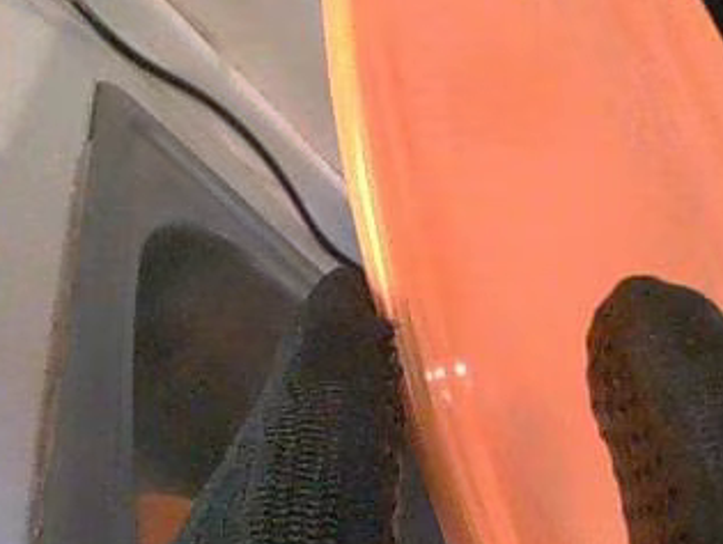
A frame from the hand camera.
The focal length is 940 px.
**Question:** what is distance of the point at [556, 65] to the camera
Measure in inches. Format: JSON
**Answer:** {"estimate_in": 7.7}

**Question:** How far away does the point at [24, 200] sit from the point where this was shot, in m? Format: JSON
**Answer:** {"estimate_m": 0.332}

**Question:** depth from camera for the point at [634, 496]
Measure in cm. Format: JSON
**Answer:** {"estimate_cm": 8.2}

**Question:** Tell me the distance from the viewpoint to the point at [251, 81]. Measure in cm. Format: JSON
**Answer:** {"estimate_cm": 55.7}

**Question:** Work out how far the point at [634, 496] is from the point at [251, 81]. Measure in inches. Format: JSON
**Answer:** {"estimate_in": 19.8}

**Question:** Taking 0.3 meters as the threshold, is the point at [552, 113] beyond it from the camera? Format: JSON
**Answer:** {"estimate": false}

